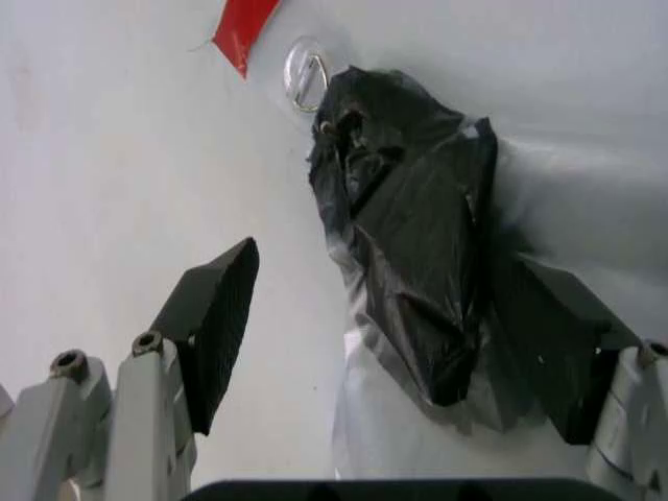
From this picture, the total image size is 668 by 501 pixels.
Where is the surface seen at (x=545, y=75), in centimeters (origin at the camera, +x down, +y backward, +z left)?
(-4.7, -12.0, -7.7)

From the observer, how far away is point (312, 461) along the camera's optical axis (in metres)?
0.26

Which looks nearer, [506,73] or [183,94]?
[506,73]

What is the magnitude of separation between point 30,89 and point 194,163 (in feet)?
0.61

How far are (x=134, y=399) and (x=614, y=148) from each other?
144mm

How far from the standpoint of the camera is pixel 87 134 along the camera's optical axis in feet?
0.88

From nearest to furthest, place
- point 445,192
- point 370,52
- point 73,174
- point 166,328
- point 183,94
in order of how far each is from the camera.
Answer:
point 166,328
point 445,192
point 370,52
point 183,94
point 73,174

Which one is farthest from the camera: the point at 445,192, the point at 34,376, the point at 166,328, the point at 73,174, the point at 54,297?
the point at 34,376

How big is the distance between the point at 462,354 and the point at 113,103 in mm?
263

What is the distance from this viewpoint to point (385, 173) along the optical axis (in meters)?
0.13

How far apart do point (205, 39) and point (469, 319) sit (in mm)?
176

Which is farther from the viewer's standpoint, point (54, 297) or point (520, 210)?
point (54, 297)

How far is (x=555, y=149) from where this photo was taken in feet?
0.35

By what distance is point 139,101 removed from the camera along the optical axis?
230 millimetres

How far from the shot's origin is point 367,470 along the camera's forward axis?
0.630 ft

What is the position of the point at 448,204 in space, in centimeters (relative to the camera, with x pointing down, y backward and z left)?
(-1.2, -11.4, -4.0)

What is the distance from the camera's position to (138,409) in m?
0.07

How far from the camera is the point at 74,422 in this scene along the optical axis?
0.08 metres

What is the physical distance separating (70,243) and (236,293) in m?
0.32

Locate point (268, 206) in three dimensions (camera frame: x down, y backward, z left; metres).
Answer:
(-0.020, -0.204, 0.037)

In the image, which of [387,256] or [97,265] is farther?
[97,265]

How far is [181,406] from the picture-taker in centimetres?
8.5
